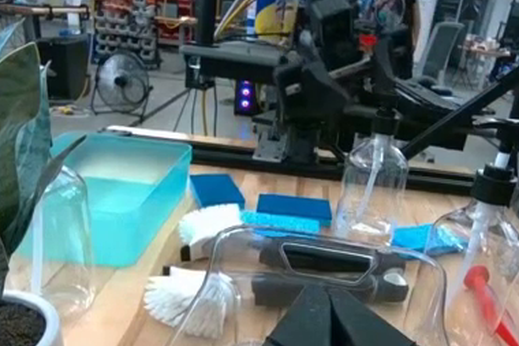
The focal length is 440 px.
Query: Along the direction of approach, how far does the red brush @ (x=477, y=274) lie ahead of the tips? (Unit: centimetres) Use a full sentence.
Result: The gripper's remaining advance to be level with the red brush @ (x=477, y=274) is 23 centimetres.
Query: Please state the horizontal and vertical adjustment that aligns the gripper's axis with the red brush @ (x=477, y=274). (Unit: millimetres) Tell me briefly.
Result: It's 138 millimetres right and 100 millimetres down.
